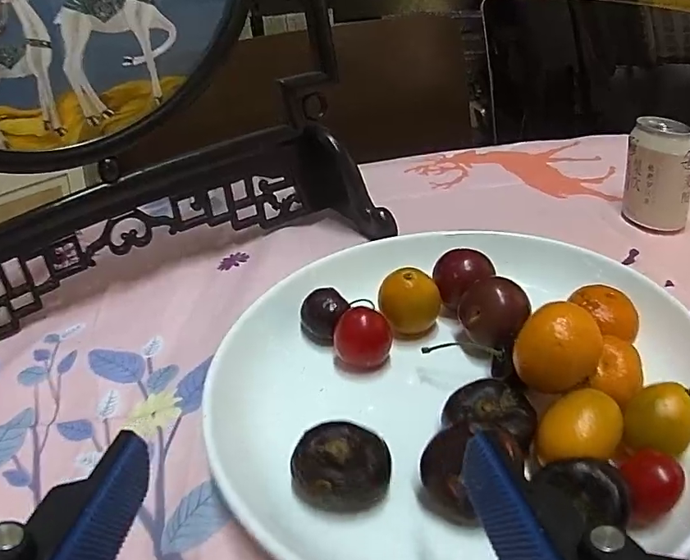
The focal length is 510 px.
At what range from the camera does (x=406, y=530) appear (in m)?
0.180

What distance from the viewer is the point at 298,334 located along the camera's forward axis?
28.0cm

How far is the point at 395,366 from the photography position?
0.873ft

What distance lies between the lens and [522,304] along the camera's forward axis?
25.2 cm

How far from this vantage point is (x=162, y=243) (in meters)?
0.444

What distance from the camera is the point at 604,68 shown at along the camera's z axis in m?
0.984

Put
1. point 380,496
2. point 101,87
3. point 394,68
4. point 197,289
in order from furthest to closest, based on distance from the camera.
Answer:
1. point 394,68
2. point 197,289
3. point 101,87
4. point 380,496

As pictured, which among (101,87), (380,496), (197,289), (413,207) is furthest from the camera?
(413,207)

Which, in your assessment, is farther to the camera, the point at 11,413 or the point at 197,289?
the point at 197,289

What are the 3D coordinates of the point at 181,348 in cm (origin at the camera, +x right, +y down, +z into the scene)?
(-10.2, 4.3, 30.3)

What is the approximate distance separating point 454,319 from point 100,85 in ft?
0.946

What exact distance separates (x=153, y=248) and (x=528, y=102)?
908mm

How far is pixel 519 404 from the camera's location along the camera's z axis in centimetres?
20.3

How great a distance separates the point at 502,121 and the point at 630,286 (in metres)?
0.882

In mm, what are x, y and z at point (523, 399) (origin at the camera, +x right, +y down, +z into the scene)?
(78, 51, 206)

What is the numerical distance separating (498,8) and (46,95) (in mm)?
926

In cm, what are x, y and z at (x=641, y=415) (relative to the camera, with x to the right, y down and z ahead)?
(12.4, 5.4, 17.7)

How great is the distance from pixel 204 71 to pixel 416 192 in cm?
23.1

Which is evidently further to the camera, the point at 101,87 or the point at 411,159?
the point at 411,159

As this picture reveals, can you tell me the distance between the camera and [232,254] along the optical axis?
1.357ft

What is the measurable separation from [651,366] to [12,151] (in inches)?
16.50

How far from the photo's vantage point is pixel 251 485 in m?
0.183

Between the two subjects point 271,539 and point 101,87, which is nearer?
point 271,539
